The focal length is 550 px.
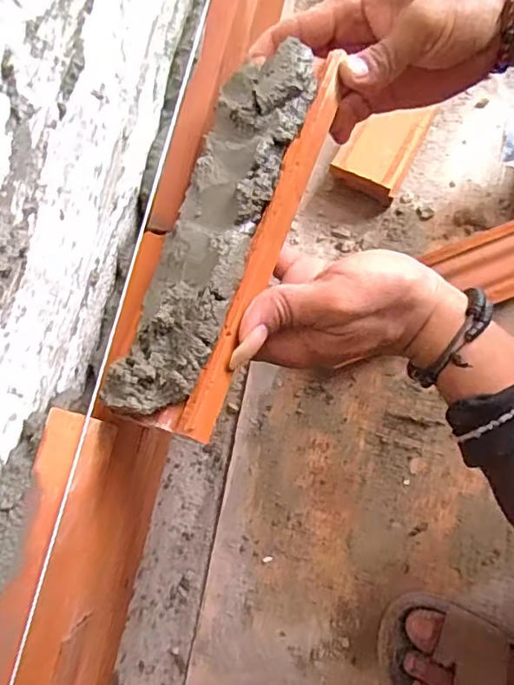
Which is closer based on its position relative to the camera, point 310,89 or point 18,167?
point 18,167

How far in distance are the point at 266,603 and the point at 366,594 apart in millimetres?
83

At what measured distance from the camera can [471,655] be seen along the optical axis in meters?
0.41

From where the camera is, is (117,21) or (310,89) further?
(310,89)

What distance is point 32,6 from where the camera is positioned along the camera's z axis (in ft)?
0.62

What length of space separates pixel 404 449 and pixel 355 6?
33.5cm

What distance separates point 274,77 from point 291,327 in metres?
0.14

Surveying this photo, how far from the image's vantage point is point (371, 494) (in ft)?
1.53

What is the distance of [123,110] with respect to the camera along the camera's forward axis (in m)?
0.28

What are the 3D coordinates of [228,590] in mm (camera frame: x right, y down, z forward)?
(-23, 206, 453)

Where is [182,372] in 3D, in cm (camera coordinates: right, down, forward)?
(-3.5, 1.4, 25.6)

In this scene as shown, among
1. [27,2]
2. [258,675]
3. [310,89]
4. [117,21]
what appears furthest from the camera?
[258,675]

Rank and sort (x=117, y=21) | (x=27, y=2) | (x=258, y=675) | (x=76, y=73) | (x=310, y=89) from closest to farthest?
(x=27, y=2) < (x=76, y=73) < (x=117, y=21) < (x=310, y=89) < (x=258, y=675)

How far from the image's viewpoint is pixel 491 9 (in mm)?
297

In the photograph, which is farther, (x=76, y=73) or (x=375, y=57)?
(x=375, y=57)

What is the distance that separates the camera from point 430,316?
265mm

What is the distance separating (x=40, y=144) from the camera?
0.694ft

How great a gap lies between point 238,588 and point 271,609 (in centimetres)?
3.2

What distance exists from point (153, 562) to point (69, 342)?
259 mm

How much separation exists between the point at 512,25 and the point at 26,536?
36.3cm

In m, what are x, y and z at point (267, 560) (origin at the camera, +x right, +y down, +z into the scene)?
(0.009, 0.183, 0.457)

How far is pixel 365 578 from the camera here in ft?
1.49

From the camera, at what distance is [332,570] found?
455mm
